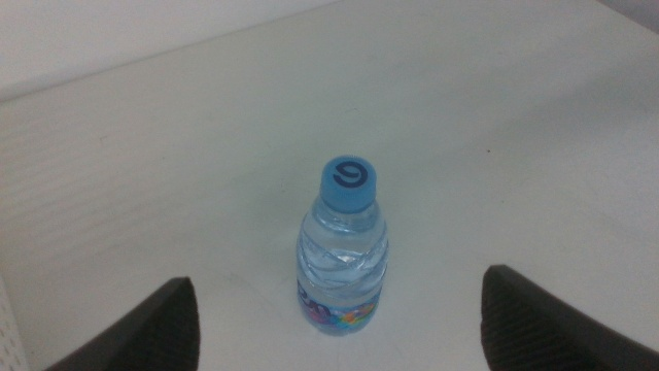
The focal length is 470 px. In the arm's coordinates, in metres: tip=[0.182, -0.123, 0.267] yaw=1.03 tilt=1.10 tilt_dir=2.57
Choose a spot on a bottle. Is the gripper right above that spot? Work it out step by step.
Bottle: pixel (345, 253)
Going straight down, the gripper lands: below the picture
Gap right in the picture ≈ 0.012 m
Gap up in the picture ≈ 0.111 m
Picture right, in the arm's axes = (cos(yaw), sin(yaw)) = (cos(1.03), sin(1.03)) = (0.515, 0.857)
Picture up, in the arm's axes = (-sin(yaw), cos(yaw)) = (-0.857, 0.515)
Move = gap right × picture right + gap up × picture up = 0.012 × (0.515, 0.857) + 0.111 × (-0.857, 0.515) = (-0.089, 0.067) m
Target = tip + move = (0.182, -0.123) + (-0.089, 0.067) = (0.093, -0.056) m
Distance to move = √((-0.089)² + 0.067²) = 0.111 m
Lined up (within 0.02 m)? 0.111 ≥ 0.02, so no
